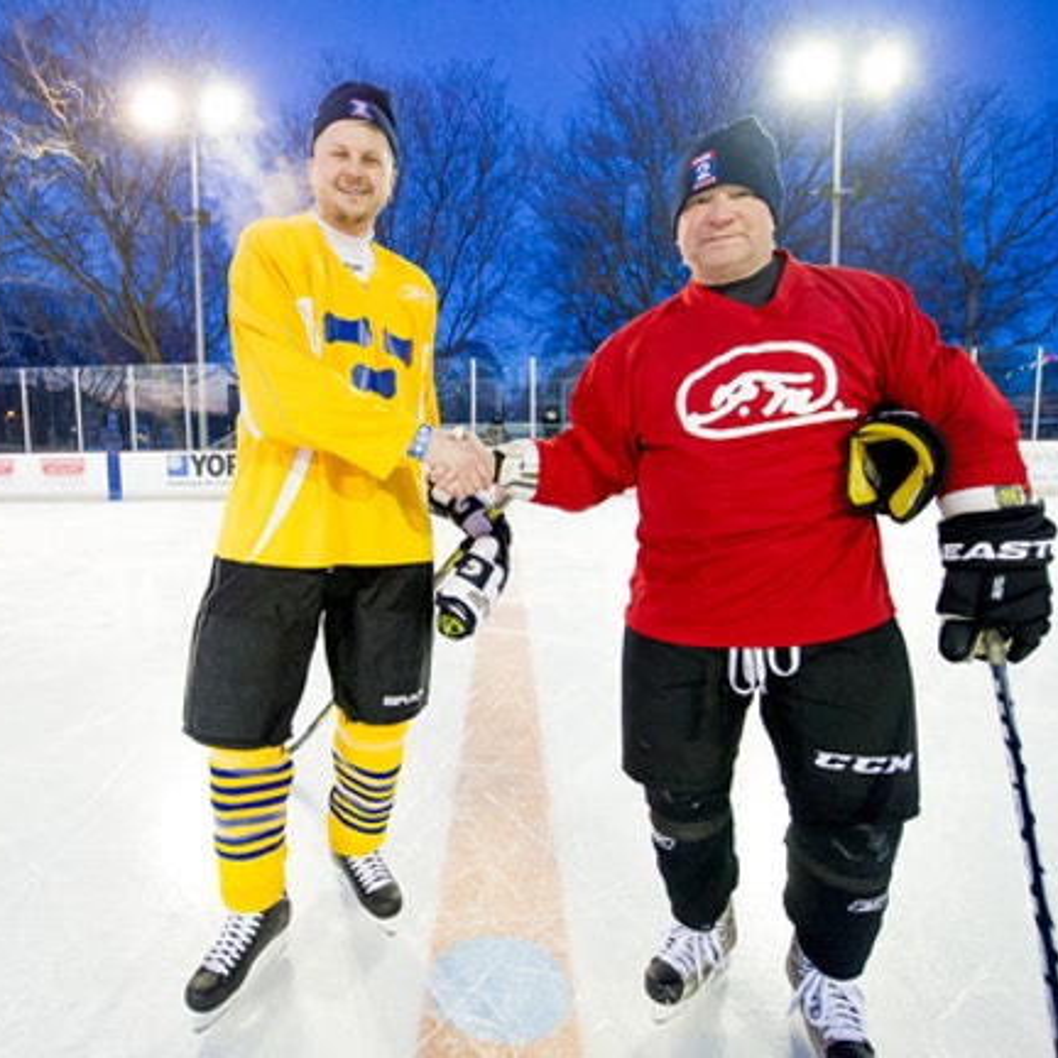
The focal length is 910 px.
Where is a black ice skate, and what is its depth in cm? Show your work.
Location: (236, 961)
Edge pixels: (192, 1029), (287, 895)
Apparent span = sqrt((287 - 192)^2 + (1029 - 895)^2) = 164 px
True span: about 32.5 cm
Distance = focal length * true span / apparent span = 910 * 32.5 / 164 = 180.3 cm
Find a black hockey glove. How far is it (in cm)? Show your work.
Location: (995, 581)
Edge pixels: (968, 660), (1012, 508)
Apparent span = sqrt((1012 - 968)^2 + (660 - 508)^2) = 158 px
True span: about 28.5 cm
Distance = focal length * true span / apparent span = 910 * 28.5 / 158 = 164.1 cm
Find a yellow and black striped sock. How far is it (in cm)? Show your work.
Location: (251, 824)
Edge pixels: (251, 750), (251, 912)
Apparent span = 912 - 750 = 162 px
True span: about 33.2 cm
Distance = focal length * true span / apparent span = 910 * 33.2 / 162 = 186.5 cm
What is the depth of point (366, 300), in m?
1.947
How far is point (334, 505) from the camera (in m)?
1.877
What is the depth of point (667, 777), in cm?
176.0
